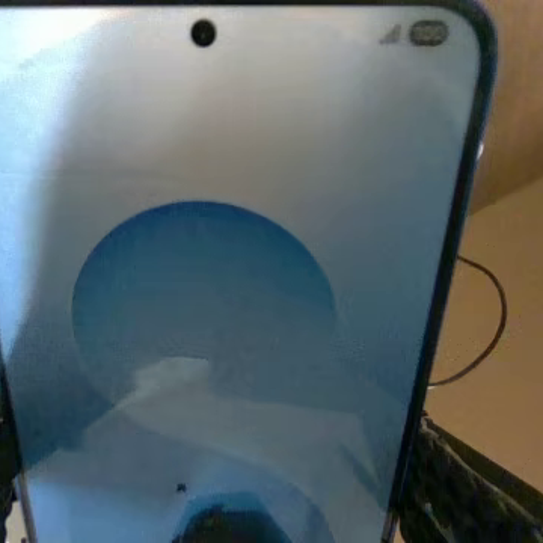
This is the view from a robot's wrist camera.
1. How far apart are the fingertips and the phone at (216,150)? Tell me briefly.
roughly 5.8 cm
